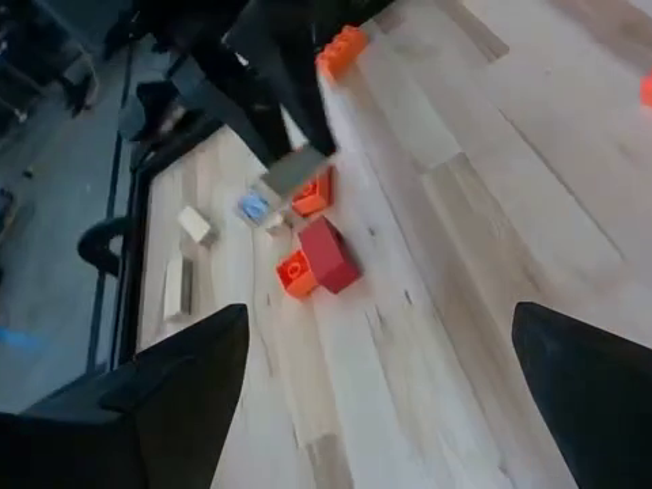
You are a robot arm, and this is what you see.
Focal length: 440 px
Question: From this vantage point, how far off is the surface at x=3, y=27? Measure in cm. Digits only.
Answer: 359.9

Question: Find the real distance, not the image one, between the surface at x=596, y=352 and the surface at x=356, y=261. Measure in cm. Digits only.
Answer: 30.8

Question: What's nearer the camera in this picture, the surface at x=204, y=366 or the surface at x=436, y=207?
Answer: surface at x=204, y=366

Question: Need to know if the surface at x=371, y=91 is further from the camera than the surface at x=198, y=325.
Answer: Yes.

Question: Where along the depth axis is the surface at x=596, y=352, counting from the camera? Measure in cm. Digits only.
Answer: 7.5

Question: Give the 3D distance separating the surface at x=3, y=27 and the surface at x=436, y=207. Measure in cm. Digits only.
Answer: 454.0

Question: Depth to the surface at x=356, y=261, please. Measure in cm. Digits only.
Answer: 38.3

